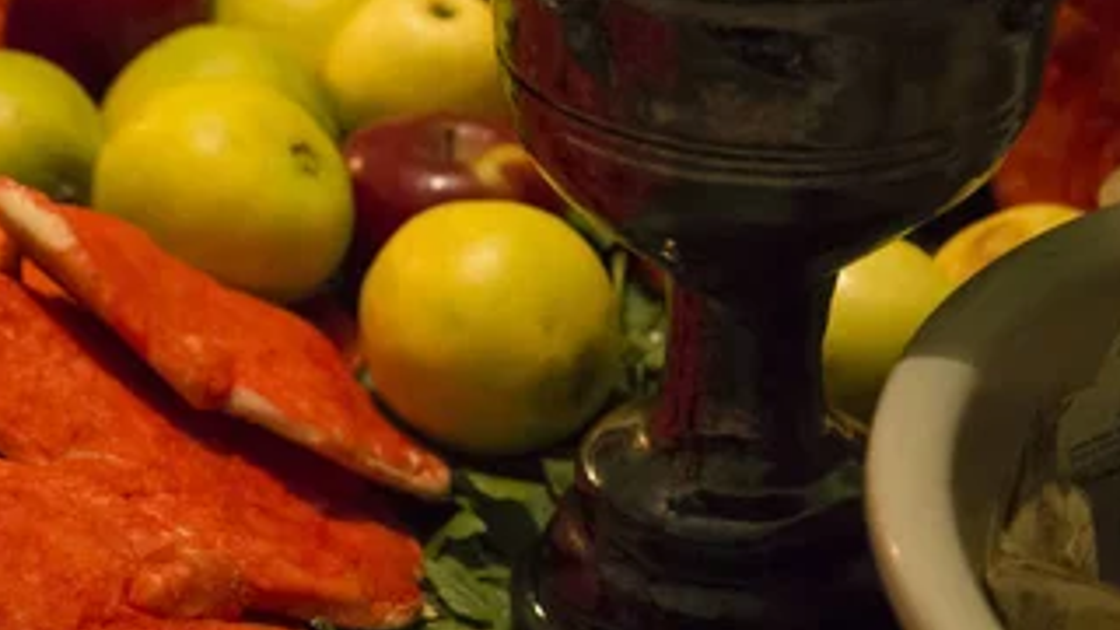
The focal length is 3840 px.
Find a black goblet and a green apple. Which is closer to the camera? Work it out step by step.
Black goblet: at (761, 134), depth ≈ 76.8 cm
Green apple: at (232, 187), depth ≈ 94.5 cm
Compare the depths: 76.8 < 94.5
Closer: black goblet
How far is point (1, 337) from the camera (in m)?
0.86
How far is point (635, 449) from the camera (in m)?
0.87
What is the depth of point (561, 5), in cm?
76.5
